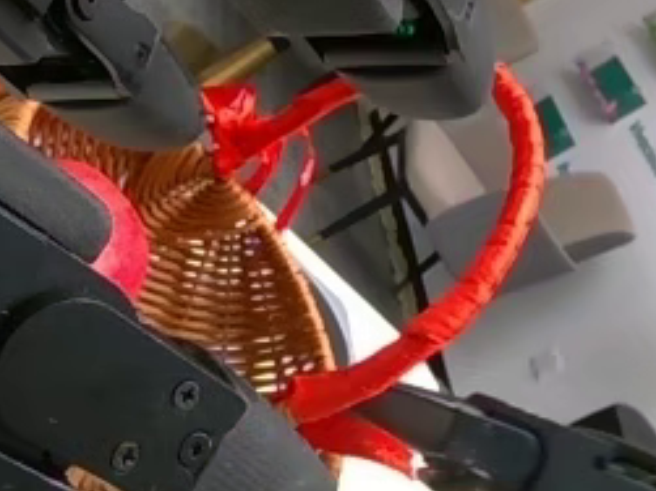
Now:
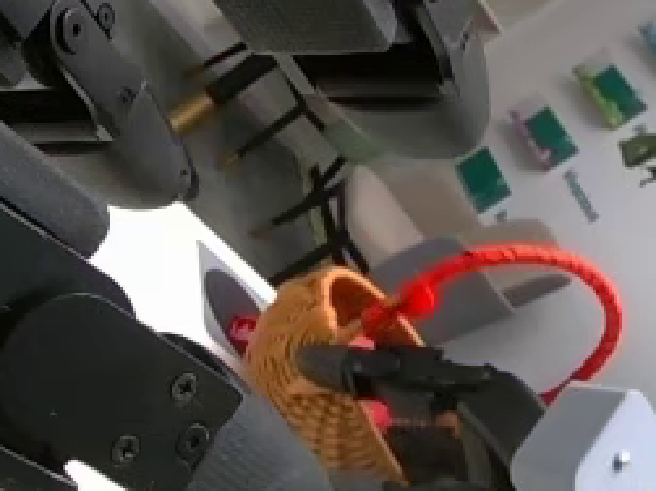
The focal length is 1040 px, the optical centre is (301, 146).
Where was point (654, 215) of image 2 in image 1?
out of view
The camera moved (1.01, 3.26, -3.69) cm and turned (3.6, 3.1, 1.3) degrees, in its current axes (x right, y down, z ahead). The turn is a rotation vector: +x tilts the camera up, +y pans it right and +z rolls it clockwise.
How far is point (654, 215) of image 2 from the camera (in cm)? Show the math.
Same point in image 1: out of view, so can't triangulate
Depth by eye ≈ 328.2 cm
